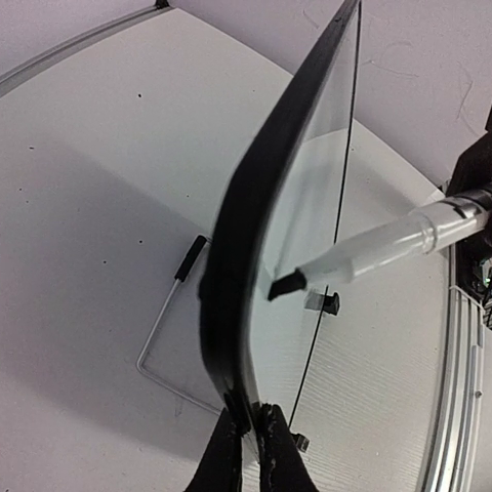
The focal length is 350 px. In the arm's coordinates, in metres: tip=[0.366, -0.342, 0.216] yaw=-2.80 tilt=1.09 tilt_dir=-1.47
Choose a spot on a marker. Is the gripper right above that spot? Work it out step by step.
Marker: pixel (435, 226)
Where the gripper would land: (151, 431)
Gap right in the image ~ 0.009 m
Gap up in the image ~ 0.028 m
Image right, in the arm's axes = (cos(yaw), sin(yaw)) = (cos(-2.80), sin(-2.80)) = (-0.942, -0.335)
Image up, in the arm's axes = (-sin(yaw), cos(yaw)) = (0.335, -0.942)
Move = gap right * image right + gap up * image up = 0.009 * (-0.942, -0.335) + 0.028 * (0.335, -0.942) = (0.001, -0.029) m
New position = tip + move = (0.366, -0.342) + (0.001, -0.029) = (0.367, -0.371) m
Distance to move = sqrt(0.001**2 + (-0.029)**2) = 0.029 m
Lined up (within 0.02 m)? 0.029 >= 0.02, so no
